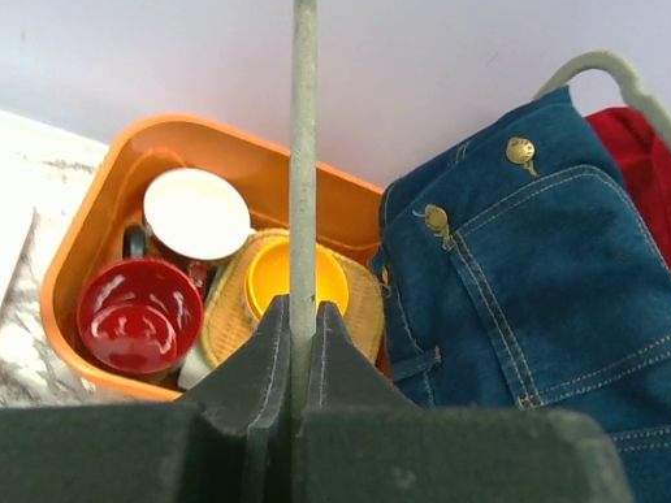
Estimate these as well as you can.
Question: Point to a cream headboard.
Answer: I can't see the cream headboard here.

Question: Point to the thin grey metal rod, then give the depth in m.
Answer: (303, 128), 0.119m

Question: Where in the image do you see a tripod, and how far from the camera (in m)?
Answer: I can't answer that: there isn't a tripod in the photo.

